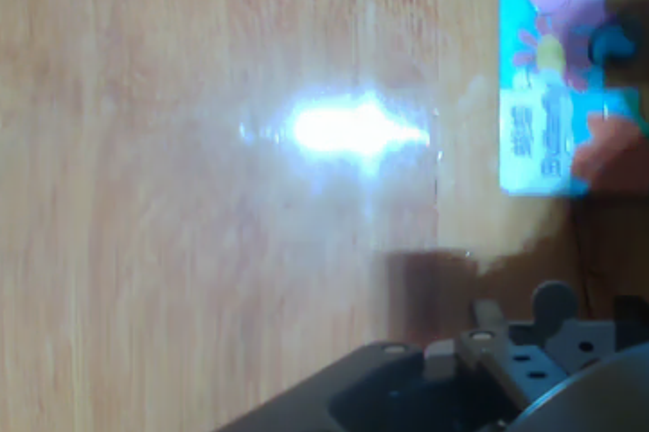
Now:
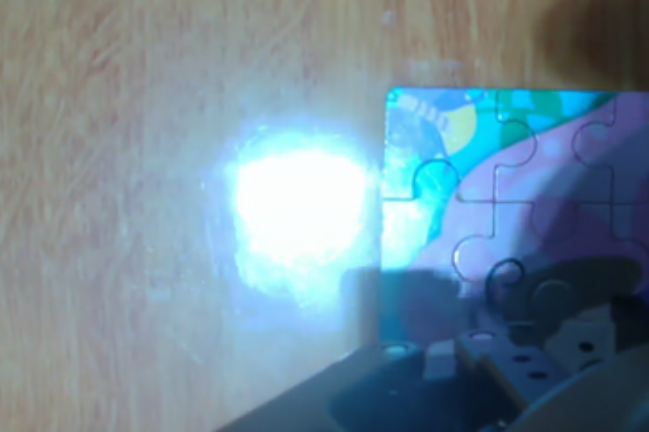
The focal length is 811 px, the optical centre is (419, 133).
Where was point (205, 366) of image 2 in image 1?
[341, 35]
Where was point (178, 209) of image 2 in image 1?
out of view
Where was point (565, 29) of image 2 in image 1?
out of view
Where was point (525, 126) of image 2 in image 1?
out of view
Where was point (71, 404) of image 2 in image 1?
[221, 71]
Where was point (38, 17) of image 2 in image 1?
out of view
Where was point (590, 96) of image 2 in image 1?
out of view
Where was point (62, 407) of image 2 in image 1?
[213, 74]
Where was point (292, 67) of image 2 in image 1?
out of view
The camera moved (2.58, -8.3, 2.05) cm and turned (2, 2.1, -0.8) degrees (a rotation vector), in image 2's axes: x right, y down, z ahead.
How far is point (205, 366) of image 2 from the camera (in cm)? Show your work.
Same point in image 1: (341, 35)
Lens distortion: small
Corrected for the turn = (341, 35) rotated by (-2, -2.1, 0.8) degrees = (312, 62)
Parallax in y = 62 - 366 = -304 px
Pixels from centre = 62 - 133 = -71 px
Depth = (focal length * move down - pixels from centre * move ahead) / parallax = (811 * (-8.3) - (-71) * 2.05) / (-304) = (-6731.3 - (-145.55)) / (-304) = -6585.75 / (-304) = 21.7 cm
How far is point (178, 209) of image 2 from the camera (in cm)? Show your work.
Same point in image 1: out of view, so can't triangulate
Depth by eye ~ 21.8 cm
